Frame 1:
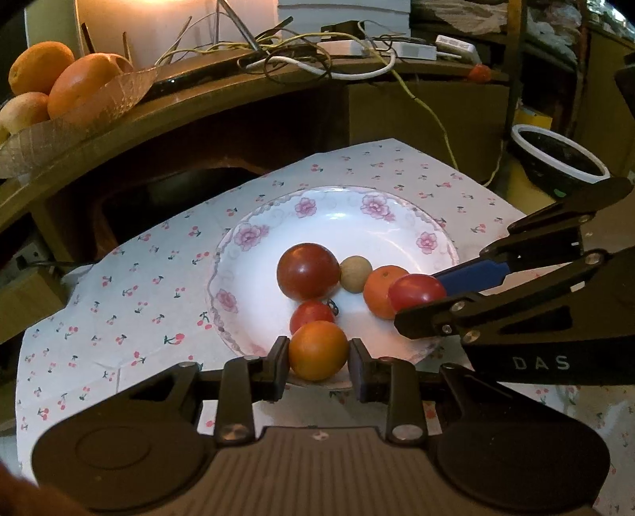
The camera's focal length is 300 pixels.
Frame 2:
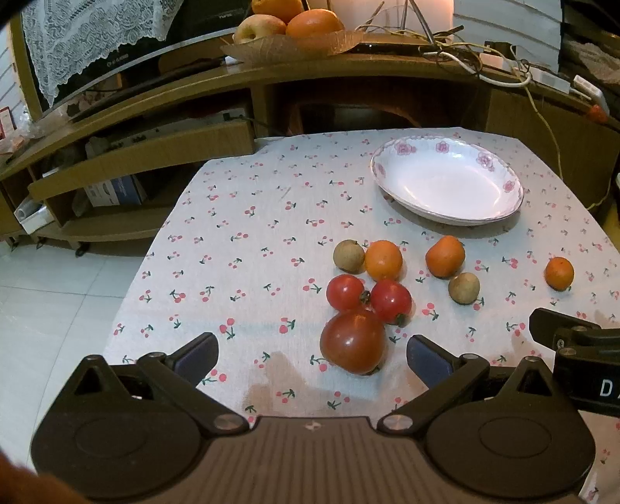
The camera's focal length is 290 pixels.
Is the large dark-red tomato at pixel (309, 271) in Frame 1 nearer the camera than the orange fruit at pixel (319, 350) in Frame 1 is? no
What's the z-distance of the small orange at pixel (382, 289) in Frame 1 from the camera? 18.4 cm
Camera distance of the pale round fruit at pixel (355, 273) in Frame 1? 20.4 cm
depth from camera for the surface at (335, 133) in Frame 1 39.4 cm
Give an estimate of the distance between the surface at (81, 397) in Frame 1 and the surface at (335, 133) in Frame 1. 43.9 cm
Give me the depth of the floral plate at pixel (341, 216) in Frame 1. 26.3 cm
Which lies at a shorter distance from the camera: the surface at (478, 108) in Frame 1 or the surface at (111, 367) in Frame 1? the surface at (111, 367) in Frame 1
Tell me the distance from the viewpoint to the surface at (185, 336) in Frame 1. 20.8 cm
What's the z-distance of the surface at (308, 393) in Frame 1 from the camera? 17.7 cm
